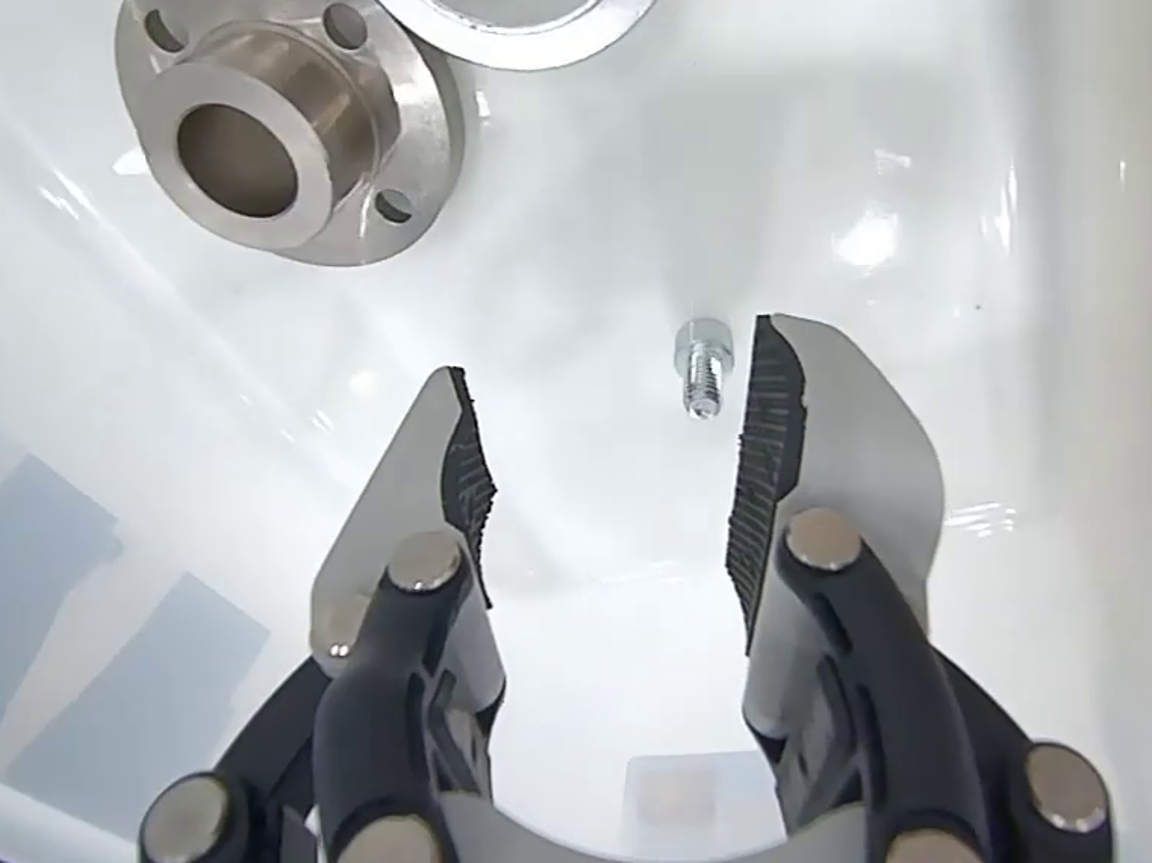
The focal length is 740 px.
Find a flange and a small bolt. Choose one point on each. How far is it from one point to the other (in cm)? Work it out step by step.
Flange: at (285, 94), depth: about 10.3 cm
Small bolt: at (701, 365), depth: about 15.7 cm
Difference in the image plane: about 7.1 cm
Depth difference = 15.7 - 10.3 = 5.4 cm
Total distance = sqrt(difference in the image plane^2 + depth difference^2) = sqrt(7.1^2 + 5.4^2) = 8.9 cm
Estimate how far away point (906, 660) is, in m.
0.074
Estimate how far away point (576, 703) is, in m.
0.203
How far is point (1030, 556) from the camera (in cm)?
18.5
